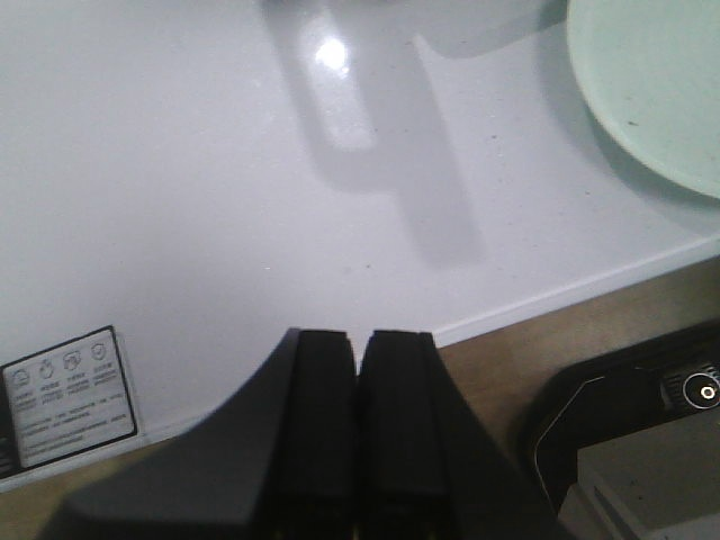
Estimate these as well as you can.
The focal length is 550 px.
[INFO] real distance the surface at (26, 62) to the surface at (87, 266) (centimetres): 16.1
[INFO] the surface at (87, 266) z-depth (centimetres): 36.3
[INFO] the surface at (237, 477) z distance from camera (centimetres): 6.9
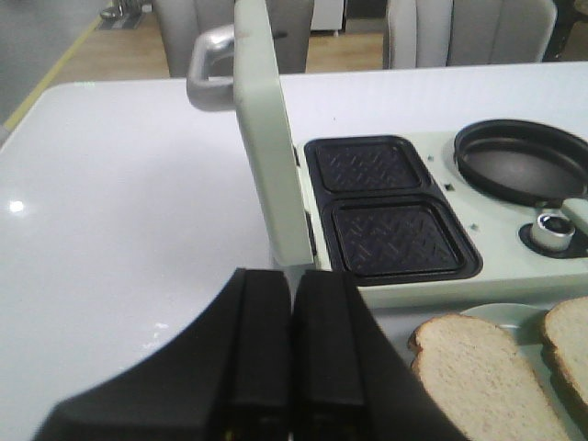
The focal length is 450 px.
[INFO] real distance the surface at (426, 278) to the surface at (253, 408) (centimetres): 35.1
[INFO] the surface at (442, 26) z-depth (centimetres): 133.6
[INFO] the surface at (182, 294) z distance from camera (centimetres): 46.2
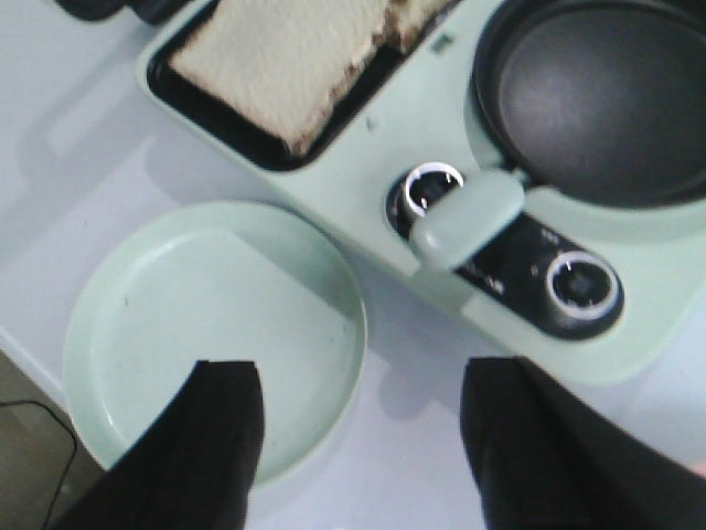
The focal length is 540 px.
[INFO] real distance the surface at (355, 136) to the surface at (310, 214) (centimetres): 5.3
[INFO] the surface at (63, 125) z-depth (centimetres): 41.4
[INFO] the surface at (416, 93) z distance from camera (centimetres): 32.0
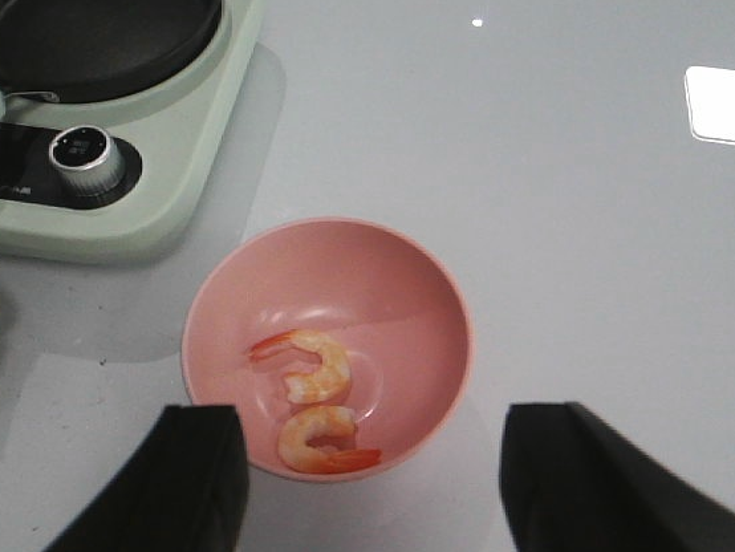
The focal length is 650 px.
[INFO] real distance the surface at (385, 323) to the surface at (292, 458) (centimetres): 8.8
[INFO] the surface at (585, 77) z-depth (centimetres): 48.2
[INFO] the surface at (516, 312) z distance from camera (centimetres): 37.8
